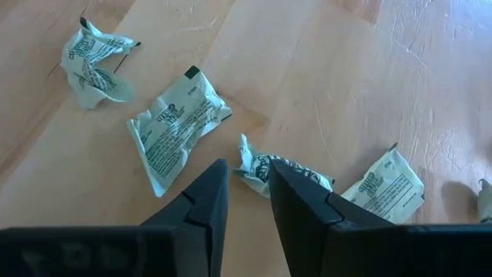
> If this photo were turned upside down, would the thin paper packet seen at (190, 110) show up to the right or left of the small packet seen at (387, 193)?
right
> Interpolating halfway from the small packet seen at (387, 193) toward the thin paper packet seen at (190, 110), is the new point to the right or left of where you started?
left
